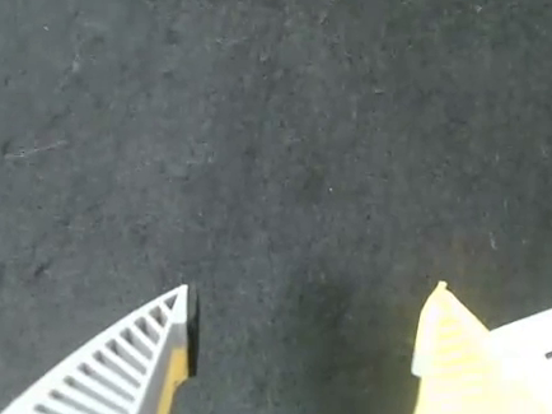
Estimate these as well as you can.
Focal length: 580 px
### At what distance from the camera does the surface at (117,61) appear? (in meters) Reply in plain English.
The surface at (117,61) appears at a camera distance of 0.190 m.

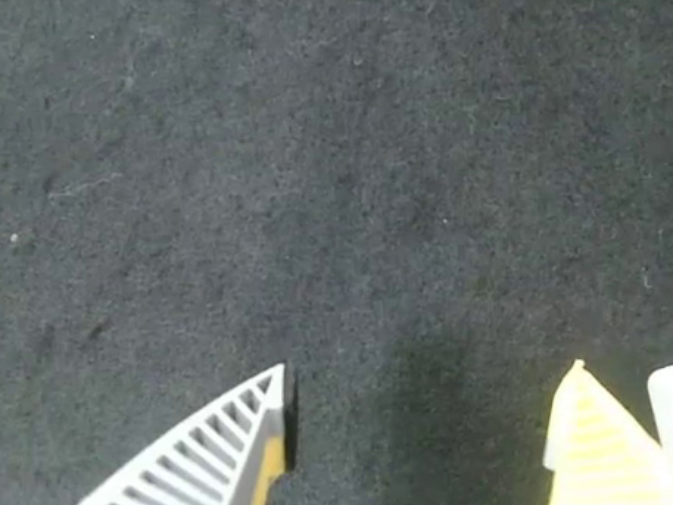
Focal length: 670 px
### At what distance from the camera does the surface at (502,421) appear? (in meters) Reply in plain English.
The surface at (502,421) appears at a camera distance of 0.149 m.

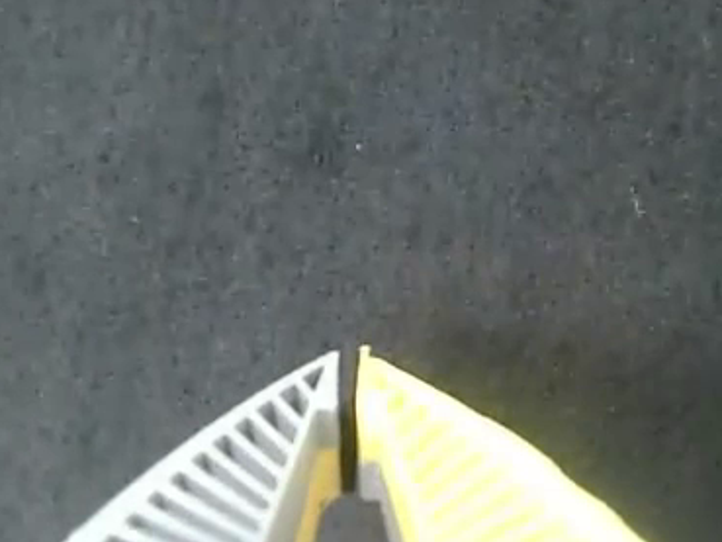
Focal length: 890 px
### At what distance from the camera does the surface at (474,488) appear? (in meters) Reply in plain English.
The surface at (474,488) appears at a camera distance of 0.098 m.

